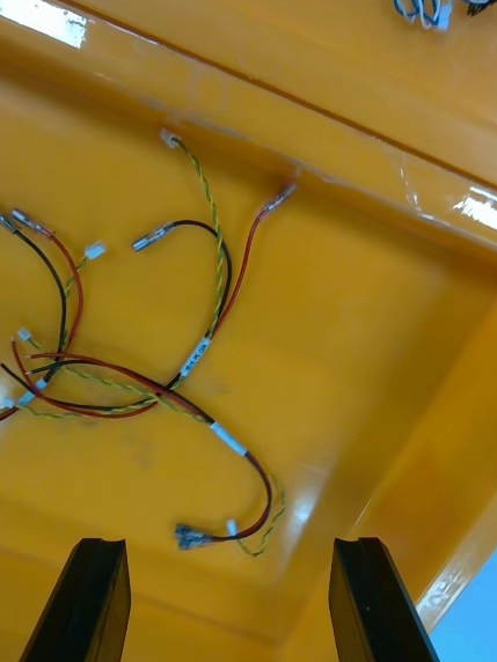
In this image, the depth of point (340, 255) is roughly 21.5 cm.
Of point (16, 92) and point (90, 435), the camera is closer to point (16, 92).
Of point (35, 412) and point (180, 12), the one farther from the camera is point (35, 412).
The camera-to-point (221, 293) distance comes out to 22.1 cm.
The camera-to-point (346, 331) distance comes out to 22.7 cm.
